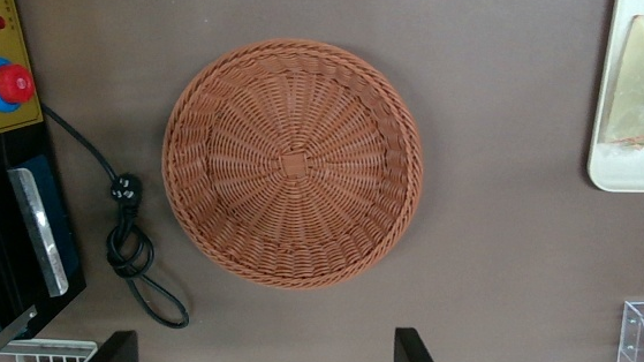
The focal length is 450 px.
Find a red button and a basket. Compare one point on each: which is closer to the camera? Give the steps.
Red button: pixel (13, 83), depth: about 46.8 cm
Basket: pixel (293, 150), depth: about 53.8 cm
Depths: 46.8 < 53.8
Closer to the camera: red button
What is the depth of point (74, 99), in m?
0.547
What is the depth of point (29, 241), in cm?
49.6
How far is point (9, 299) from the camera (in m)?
0.478
